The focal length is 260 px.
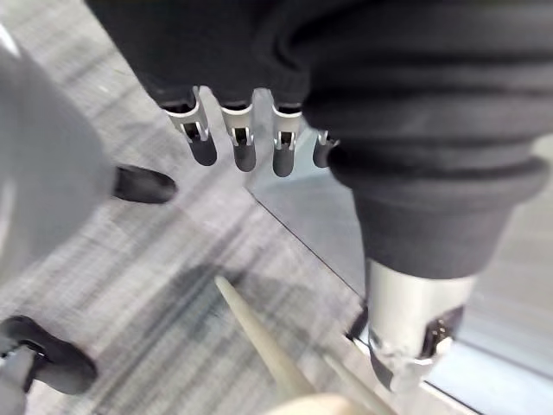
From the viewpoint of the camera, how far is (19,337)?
43.3 centimetres

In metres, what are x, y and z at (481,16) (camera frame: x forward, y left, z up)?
(0.033, -0.026, 0.025)

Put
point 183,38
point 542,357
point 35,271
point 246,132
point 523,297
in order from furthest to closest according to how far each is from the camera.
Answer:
point 35,271 → point 542,357 → point 523,297 → point 246,132 → point 183,38

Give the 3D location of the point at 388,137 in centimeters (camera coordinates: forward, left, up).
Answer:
(4.9, -2.0, 1.5)

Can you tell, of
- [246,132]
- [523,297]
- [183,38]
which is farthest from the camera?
[523,297]

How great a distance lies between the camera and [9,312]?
45.1cm

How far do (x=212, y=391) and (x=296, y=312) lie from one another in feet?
0.852

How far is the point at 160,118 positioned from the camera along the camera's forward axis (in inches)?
21.37

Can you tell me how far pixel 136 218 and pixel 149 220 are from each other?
0.084ft

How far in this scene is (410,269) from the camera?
0.215ft

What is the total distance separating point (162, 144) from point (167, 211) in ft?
0.457

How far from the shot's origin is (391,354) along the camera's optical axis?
10.5 centimetres

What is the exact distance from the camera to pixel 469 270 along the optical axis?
6.4cm

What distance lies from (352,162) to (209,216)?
0.561 metres

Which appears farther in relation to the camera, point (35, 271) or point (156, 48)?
point (35, 271)

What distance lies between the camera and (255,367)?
63.9cm

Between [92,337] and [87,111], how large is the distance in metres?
0.433

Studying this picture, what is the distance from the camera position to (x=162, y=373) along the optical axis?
55.8cm

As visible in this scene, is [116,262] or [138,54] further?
[116,262]

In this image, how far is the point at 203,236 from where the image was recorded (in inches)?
23.08

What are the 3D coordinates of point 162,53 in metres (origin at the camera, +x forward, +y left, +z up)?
(0.064, 0.029, 0.040)

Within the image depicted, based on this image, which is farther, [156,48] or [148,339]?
[148,339]

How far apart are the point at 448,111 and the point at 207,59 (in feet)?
0.179
